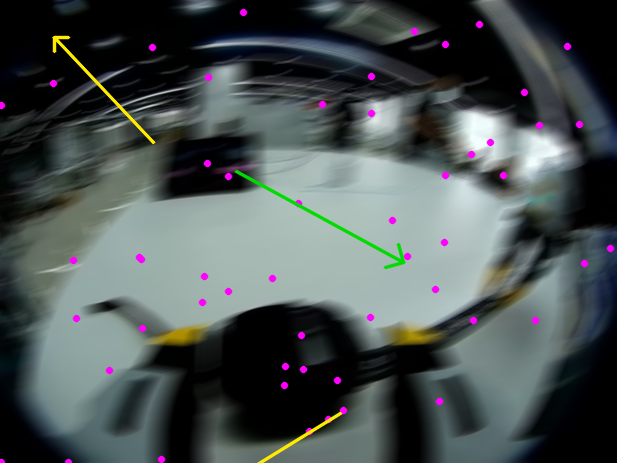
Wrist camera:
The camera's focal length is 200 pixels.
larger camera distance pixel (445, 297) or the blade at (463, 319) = pixel (445, 297)
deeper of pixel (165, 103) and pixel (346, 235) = pixel (165, 103)
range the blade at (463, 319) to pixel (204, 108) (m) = 5.42
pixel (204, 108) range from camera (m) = 3.79
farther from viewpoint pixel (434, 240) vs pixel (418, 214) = pixel (418, 214)
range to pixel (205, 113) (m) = 3.86
